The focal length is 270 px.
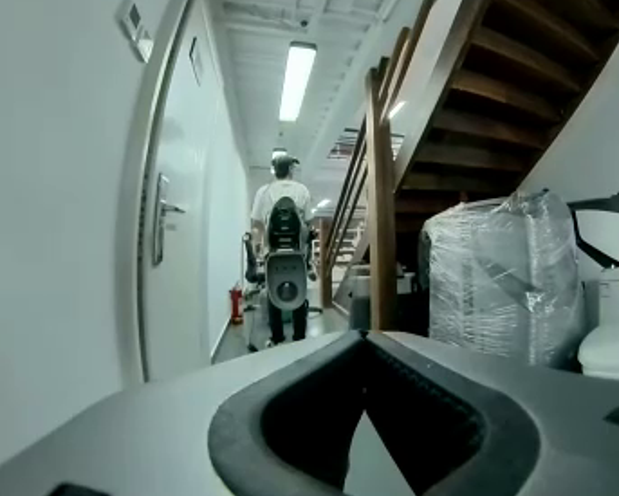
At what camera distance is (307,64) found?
7.465ft

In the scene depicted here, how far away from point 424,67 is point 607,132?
177.5 centimetres

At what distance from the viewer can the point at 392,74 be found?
2137 mm

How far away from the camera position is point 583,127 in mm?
1519

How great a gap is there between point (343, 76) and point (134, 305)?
2.856m

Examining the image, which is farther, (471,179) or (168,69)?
(471,179)

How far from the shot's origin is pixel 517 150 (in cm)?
220.2

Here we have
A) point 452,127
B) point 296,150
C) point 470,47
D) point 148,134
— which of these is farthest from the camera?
point 296,150

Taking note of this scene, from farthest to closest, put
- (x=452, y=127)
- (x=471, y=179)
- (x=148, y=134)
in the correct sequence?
(x=471, y=179), (x=452, y=127), (x=148, y=134)

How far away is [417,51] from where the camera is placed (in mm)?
1914

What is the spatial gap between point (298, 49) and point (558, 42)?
7.576ft

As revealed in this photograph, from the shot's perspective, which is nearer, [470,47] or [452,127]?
[470,47]

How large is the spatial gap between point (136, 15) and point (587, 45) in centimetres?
315.4

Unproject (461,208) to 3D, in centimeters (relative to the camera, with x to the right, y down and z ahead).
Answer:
(92.4, -22.5, 148.7)

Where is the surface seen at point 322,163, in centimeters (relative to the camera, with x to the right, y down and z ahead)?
(14.6, -110.8, 345.6)

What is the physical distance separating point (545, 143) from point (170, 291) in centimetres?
343.8

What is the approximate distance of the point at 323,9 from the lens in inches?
70.83

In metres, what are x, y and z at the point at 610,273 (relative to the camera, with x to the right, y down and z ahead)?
(1.717, 0.239, 1.020)

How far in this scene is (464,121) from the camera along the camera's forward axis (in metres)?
1.901

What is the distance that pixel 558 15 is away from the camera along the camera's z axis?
1069mm

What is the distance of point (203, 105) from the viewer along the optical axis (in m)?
1.928

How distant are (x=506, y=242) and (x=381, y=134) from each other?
1673mm

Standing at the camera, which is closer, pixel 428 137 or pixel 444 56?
pixel 444 56
